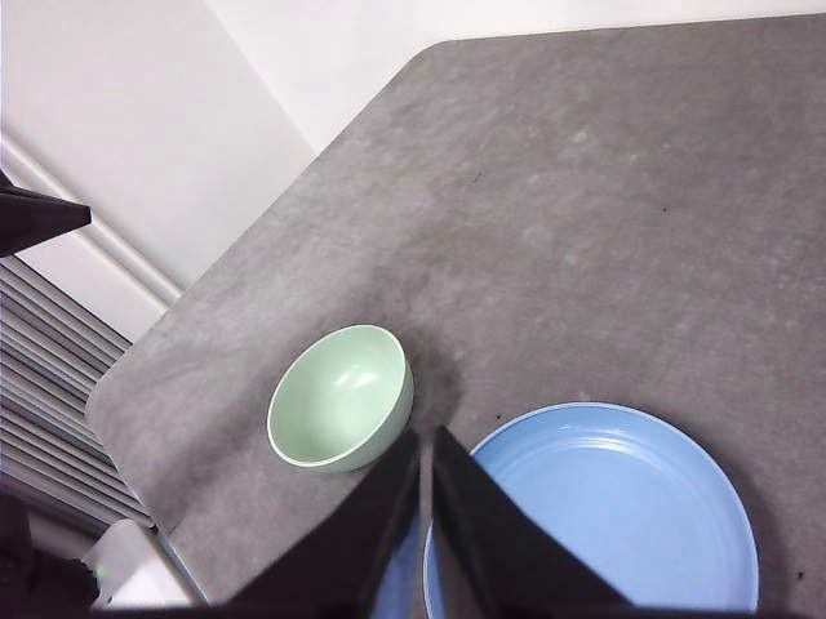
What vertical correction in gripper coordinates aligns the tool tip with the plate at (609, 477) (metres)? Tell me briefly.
You'd move 0.178 metres down.
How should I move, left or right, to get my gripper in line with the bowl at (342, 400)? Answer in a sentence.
To line up with the bowl at (342, 400), the gripper must shift left.
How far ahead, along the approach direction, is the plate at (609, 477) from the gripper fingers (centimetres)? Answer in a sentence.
The axial distance from the jaws to the plate at (609, 477) is 22.2 centimetres.
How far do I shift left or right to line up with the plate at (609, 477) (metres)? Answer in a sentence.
With respect to the gripper tips, the lateral displacement of the plate at (609, 477) is 0.126 metres to the right.
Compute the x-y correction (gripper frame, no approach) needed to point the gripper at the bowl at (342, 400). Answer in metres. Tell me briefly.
It's 0.077 metres to the left and 0.212 metres down.
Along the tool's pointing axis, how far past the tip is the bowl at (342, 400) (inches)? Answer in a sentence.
The fingertips would draw level with the bowl at (342, 400) after a forward move of 15.0 inches.
